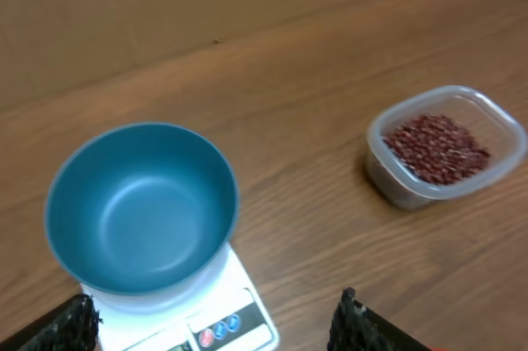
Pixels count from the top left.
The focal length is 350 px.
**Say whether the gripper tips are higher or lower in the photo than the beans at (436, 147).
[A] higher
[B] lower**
B

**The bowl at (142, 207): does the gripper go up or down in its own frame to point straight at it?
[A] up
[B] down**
B

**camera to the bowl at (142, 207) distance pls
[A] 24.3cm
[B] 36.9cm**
B

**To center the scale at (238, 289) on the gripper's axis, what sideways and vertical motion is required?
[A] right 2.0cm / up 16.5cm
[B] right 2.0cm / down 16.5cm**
B

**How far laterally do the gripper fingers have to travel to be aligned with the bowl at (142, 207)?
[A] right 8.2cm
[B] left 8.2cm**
B

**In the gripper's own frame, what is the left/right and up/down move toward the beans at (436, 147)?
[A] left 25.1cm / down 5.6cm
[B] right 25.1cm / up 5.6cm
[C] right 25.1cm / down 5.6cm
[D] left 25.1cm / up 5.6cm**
C

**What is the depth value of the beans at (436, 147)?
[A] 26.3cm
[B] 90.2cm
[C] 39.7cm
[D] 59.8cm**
C

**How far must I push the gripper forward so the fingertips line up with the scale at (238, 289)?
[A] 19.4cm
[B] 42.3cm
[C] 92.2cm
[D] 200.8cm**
A

